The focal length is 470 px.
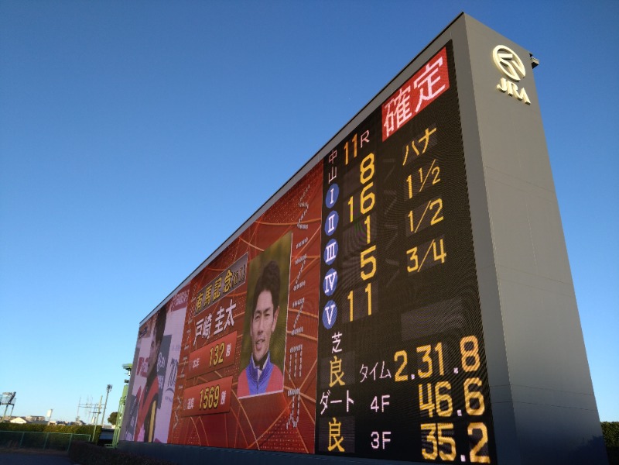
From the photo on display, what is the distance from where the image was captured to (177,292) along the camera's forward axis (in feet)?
75.2

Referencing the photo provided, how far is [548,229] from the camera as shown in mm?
7203

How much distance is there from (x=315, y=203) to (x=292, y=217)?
4.32 ft

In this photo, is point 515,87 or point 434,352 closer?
point 434,352

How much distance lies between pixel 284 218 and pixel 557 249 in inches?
305

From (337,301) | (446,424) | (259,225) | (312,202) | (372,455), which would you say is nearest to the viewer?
(446,424)

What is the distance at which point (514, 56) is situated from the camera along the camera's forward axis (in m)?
8.58

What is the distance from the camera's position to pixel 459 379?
612 centimetres

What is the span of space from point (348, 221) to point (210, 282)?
10332mm

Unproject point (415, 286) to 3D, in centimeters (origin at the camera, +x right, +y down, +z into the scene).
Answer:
(164, 83, 733)

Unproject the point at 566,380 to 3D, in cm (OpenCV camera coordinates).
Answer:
(336, 194, 618)

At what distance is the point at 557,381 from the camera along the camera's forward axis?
239 inches

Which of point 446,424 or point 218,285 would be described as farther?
point 218,285

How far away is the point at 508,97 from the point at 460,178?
2134 mm

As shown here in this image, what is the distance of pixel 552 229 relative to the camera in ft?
23.7

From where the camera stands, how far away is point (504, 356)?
5648 mm

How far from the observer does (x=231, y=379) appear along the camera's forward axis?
555 inches

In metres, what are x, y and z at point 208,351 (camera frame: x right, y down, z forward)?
(-3.55, 4.18, 16.61)

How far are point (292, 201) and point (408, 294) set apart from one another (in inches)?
249

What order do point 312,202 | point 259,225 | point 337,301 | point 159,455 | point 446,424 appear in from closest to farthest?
point 446,424
point 337,301
point 312,202
point 259,225
point 159,455

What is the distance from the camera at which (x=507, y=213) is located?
22.2ft

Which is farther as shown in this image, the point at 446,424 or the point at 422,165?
the point at 422,165

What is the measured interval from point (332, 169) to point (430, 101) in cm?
343
